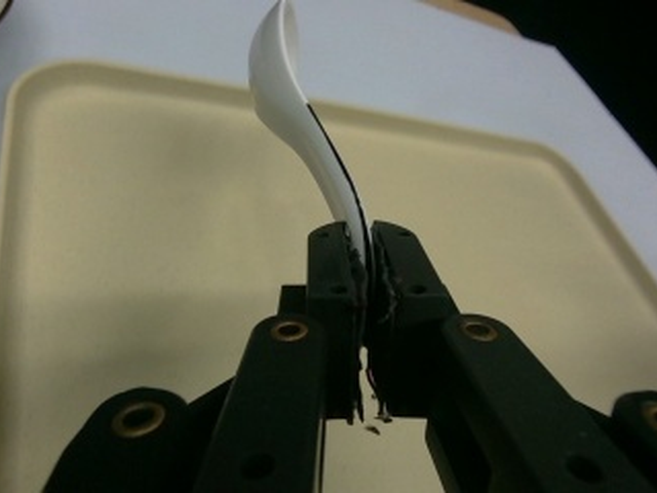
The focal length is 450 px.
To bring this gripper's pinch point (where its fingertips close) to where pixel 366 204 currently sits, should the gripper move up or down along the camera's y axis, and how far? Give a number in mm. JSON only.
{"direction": "up", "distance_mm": 30}

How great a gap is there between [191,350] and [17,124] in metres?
0.113

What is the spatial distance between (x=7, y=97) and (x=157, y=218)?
0.073 meters

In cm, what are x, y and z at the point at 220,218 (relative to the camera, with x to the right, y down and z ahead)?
(-4.8, -1.2, 19.6)

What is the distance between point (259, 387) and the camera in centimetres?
6.0

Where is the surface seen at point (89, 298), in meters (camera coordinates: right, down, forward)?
(-0.083, 0.018, 0.152)

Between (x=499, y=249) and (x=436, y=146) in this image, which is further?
(x=436, y=146)

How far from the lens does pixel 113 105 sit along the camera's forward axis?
0.668 feet

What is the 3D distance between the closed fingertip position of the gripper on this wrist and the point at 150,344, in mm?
83

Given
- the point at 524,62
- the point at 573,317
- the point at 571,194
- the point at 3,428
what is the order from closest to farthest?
1. the point at 3,428
2. the point at 573,317
3. the point at 571,194
4. the point at 524,62

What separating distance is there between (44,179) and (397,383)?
0.521 ft

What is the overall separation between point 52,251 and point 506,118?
1.187ft

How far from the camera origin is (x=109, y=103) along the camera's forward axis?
0.204 metres

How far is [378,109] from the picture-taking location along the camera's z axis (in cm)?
28.1

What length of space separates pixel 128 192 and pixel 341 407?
0.143 metres

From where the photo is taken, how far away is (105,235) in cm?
16.8

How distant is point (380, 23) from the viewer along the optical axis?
38.9 centimetres

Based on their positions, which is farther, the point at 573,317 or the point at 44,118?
the point at 573,317

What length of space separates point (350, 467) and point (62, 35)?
0.239 metres

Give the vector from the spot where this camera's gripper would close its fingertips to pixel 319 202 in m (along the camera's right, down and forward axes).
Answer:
(-0.011, -0.030, 0.114)

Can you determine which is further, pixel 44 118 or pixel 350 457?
pixel 44 118

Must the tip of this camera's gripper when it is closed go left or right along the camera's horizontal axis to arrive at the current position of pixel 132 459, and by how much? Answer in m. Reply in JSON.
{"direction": "left", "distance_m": 0.029}

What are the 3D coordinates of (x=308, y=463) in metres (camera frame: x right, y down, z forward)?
(-0.002, 0.024, 0.049)

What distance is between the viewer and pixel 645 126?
60.6cm

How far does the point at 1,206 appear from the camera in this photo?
14.5 cm

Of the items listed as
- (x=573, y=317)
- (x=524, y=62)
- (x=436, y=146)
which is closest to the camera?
(x=573, y=317)

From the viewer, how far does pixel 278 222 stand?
0.209m
